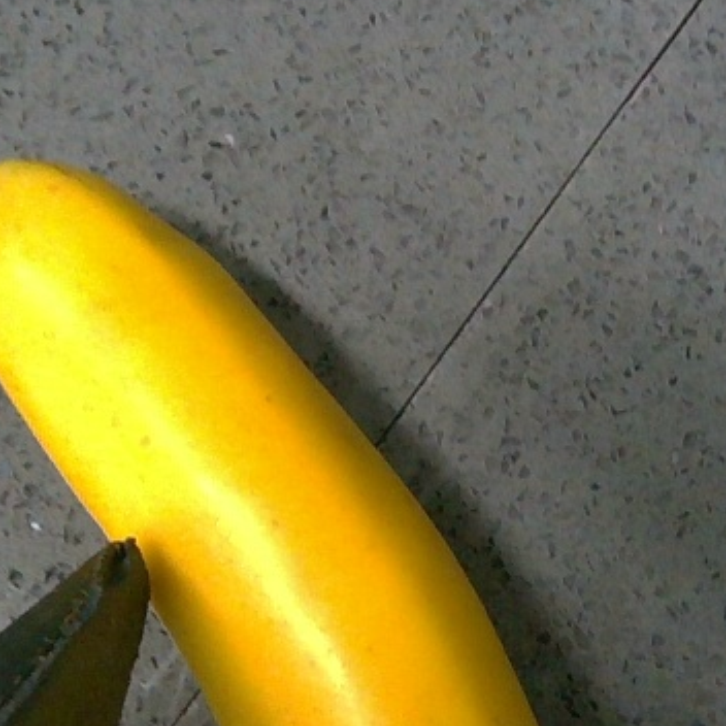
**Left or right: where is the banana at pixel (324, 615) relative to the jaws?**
Pretty sure it's left.

